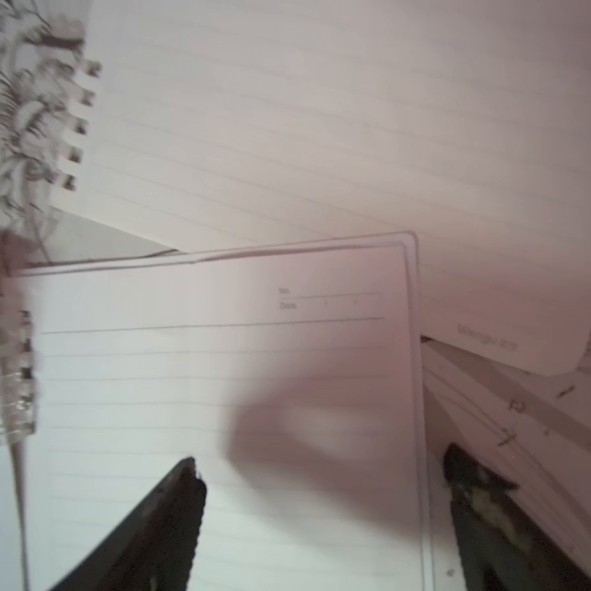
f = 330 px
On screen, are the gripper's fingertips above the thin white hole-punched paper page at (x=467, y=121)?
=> no
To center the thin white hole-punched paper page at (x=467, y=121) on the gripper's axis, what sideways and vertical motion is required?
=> 4.0 centimetres right, then 8.6 centimetres up
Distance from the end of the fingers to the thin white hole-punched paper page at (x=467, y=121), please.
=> roughly 10.3 centimetres
